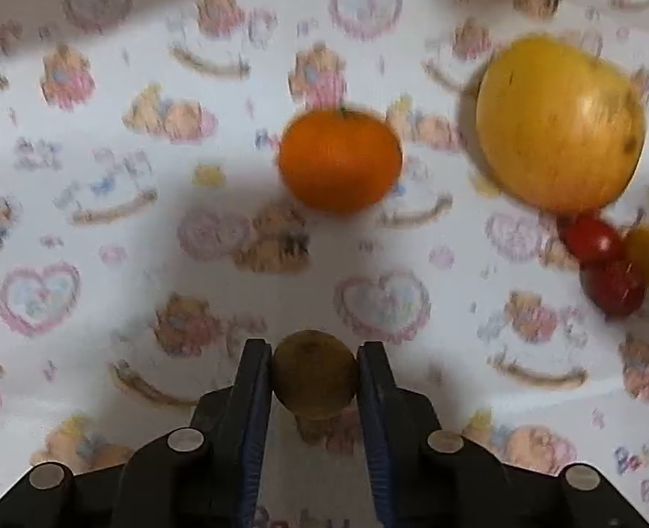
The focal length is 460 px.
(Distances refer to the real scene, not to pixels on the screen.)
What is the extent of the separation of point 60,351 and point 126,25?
15.5 centimetres

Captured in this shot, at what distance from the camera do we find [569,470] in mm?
70

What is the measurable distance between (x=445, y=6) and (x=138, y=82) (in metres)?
0.161

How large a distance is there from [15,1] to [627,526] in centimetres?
28.5

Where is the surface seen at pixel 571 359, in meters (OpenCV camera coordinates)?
(0.098, 0.039, 0.162)

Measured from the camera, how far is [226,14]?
0.194m

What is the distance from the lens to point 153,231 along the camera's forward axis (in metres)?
0.177

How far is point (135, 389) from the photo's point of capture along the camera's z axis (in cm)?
13.7

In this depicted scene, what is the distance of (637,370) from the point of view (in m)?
0.161

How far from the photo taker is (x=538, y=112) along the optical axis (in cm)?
17.1

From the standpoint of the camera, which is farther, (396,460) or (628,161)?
(628,161)

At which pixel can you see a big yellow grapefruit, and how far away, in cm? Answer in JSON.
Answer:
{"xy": [562, 121], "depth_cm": 16.5}

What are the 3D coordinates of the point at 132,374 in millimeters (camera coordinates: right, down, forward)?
(-63, 37, 140)

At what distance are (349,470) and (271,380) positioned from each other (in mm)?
42

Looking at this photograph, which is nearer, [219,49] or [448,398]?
[448,398]

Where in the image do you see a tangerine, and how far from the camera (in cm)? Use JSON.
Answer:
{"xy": [338, 160], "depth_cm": 17.0}

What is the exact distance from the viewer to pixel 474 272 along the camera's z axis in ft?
0.601

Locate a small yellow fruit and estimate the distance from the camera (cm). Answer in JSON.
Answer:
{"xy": [316, 380], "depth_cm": 11.3}

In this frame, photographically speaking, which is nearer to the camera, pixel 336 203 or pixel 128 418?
pixel 128 418

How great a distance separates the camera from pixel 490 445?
13.9 cm
